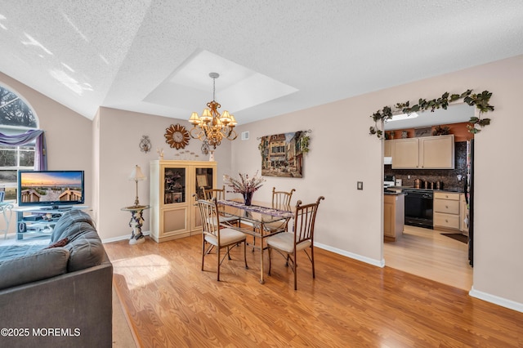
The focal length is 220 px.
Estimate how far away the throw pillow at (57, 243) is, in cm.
168.4
